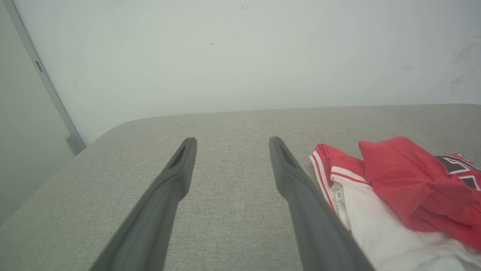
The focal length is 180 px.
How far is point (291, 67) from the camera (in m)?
0.604
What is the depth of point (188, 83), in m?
0.641
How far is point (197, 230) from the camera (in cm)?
21.0
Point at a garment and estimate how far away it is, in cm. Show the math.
Pixel: (406, 188)
Endpoints: (410, 229), (432, 155)
Span in the image = sqrt((432 - 410)^2 + (229 - 155)^2) = 77 px
Actual span ≈ 8.0 cm
Distance = focal length * actual span / span in the image = 180 * 8.0 / 77 = 18.7 cm
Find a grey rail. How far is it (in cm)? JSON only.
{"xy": [45, 82], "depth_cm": 62.8}
